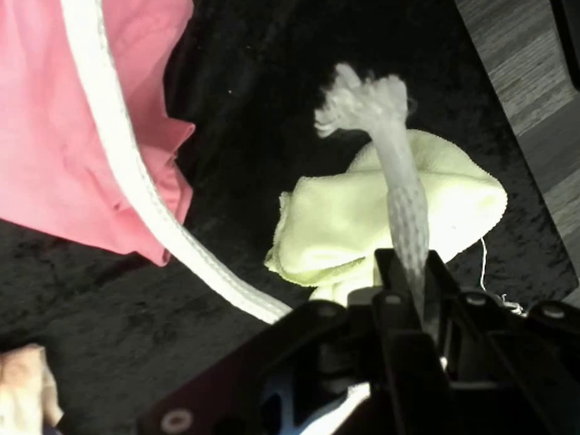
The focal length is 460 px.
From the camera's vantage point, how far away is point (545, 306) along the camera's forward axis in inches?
4.63

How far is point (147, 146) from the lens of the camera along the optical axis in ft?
0.852

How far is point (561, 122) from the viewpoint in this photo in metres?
1.464

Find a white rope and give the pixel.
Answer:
[131,167]

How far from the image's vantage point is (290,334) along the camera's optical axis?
0.110 metres

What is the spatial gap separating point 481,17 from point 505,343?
1.382 m

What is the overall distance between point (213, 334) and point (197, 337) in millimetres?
13

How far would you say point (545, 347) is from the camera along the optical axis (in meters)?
0.095

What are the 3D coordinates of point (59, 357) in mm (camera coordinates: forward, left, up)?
(344, 164, -100)

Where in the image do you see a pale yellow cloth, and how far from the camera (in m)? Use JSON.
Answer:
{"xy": [334, 223], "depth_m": 0.299}

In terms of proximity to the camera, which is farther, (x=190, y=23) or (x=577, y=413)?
(x=190, y=23)

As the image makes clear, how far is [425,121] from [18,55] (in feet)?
0.839

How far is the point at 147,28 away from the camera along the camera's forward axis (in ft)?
0.757

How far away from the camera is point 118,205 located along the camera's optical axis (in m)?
0.269

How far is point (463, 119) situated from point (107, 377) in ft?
1.094

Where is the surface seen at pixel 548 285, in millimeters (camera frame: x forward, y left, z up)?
(441, -255, -67)

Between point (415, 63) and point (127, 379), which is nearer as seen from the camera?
point (415, 63)

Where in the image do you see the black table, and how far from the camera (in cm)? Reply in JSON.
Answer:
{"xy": [477, 94], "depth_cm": 34.2}

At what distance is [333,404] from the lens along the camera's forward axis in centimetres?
12.1

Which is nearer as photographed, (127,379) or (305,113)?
(305,113)
